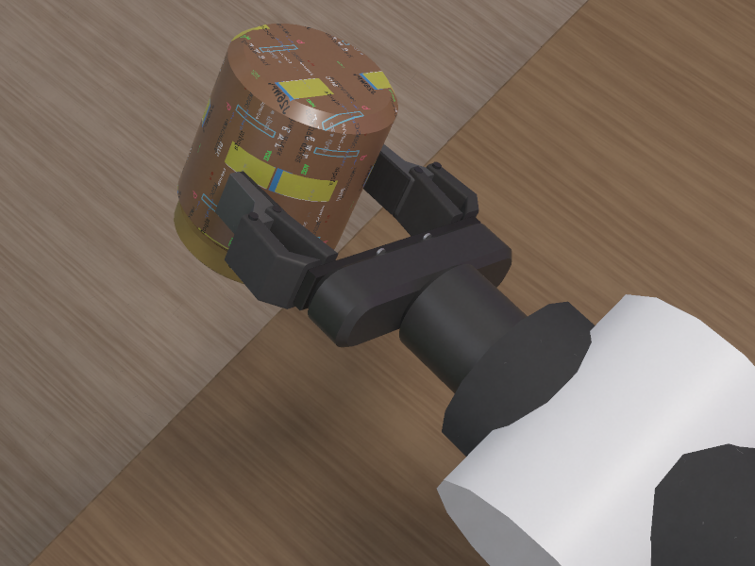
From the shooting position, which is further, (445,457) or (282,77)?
(445,457)

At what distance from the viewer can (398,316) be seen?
71.6 centimetres

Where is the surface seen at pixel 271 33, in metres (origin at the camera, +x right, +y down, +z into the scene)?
(-0.052, -0.121, 0.756)

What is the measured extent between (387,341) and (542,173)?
15.5cm

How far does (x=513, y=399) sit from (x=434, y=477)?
0.28 meters

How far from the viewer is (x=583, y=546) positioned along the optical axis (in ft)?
2.03

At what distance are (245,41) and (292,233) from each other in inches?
3.97

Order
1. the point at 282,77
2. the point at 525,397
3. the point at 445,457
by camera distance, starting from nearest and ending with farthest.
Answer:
the point at 525,397 < the point at 282,77 < the point at 445,457

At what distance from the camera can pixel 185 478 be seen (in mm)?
944

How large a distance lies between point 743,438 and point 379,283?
0.17 m

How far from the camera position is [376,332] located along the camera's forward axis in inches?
27.98

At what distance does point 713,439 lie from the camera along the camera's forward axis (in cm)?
63.9

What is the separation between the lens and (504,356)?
671 mm

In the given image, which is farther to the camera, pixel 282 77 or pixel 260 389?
pixel 260 389

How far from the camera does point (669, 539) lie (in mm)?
622

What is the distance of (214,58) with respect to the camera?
1955mm

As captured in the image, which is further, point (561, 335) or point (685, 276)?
point (685, 276)

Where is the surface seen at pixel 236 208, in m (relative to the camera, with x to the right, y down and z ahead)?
(-0.066, -0.035, 0.729)

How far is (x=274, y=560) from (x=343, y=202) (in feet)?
0.86

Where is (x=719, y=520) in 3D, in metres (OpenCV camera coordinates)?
(0.135, 0.093, 0.614)

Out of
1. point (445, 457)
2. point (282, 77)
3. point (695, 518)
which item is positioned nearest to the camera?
point (695, 518)

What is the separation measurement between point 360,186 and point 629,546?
0.23 m

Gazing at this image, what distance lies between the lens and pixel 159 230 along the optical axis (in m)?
1.85
